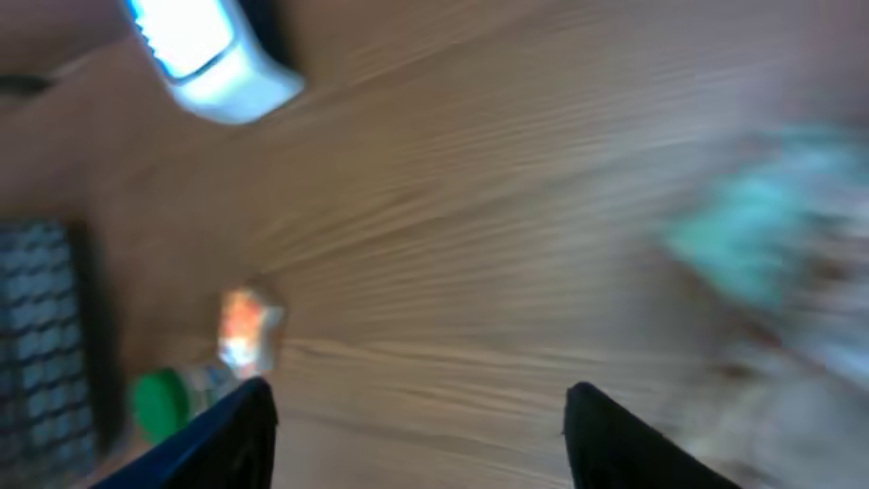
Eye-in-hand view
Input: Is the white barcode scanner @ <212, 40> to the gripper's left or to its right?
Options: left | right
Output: left
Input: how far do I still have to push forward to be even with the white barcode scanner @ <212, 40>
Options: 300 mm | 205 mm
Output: 300 mm
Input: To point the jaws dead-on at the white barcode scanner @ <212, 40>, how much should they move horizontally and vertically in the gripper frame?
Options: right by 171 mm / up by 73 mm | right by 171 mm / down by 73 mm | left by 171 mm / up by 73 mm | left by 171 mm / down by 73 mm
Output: left by 171 mm / up by 73 mm
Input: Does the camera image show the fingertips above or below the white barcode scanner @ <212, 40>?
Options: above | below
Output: below
